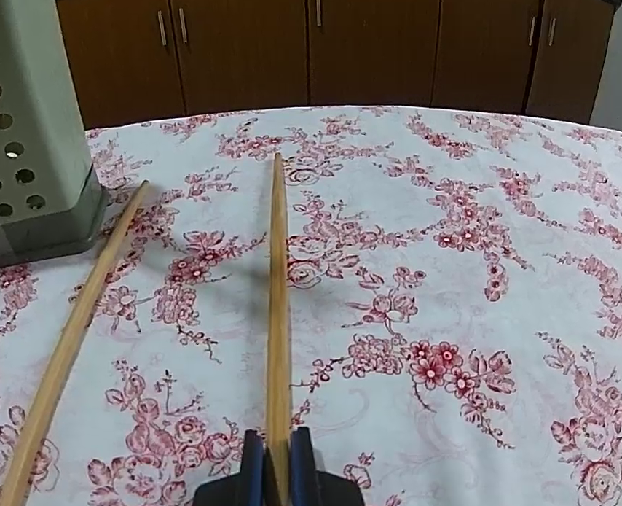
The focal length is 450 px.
which one is more distant the point at (454, 100) or the point at (58, 191)
a: the point at (58, 191)
b: the point at (454, 100)
b: the point at (454, 100)
